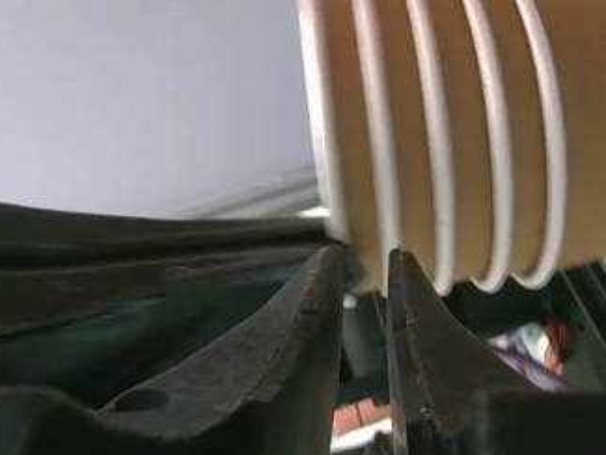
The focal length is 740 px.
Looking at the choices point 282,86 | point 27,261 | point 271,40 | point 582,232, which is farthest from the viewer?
point 282,86

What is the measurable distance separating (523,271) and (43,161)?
55.9 cm

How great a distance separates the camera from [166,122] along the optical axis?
26.26 inches

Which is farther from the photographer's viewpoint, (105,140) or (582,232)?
(105,140)

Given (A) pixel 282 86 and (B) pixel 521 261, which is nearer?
(B) pixel 521 261

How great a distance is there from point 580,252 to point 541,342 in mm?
289

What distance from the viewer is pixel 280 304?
11.1cm

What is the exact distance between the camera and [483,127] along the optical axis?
0.523ft

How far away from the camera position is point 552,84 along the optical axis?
6.10 inches

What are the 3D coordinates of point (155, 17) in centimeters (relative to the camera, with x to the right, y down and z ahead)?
(-11.3, -16.2, 57.0)

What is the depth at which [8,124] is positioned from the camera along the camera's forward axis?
2.019 feet

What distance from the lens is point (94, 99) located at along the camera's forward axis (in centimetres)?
62.1

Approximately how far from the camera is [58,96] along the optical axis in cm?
60.6

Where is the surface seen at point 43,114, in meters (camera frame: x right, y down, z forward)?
(-0.210, -0.093, 0.618)

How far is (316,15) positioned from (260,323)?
91 millimetres

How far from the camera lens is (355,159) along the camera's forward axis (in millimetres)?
162

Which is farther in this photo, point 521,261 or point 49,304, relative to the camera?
point 521,261

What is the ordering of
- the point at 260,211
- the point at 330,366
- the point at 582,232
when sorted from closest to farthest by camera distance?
the point at 330,366
the point at 582,232
the point at 260,211

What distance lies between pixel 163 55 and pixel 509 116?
1.600 feet

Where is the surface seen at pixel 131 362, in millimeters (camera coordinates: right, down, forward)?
(-34, 27, 152)

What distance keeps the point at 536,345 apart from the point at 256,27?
340 mm

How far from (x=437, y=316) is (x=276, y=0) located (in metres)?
0.525

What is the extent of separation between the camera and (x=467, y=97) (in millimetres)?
159
